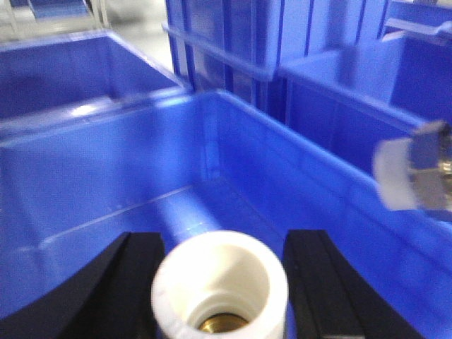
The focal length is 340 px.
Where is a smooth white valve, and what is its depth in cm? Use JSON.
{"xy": [220, 284], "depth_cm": 10.8}
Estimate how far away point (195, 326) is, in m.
0.100
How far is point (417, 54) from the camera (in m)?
0.695
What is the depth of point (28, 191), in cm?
44.6
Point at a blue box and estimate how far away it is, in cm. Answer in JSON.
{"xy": [181, 167], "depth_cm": 55.1}
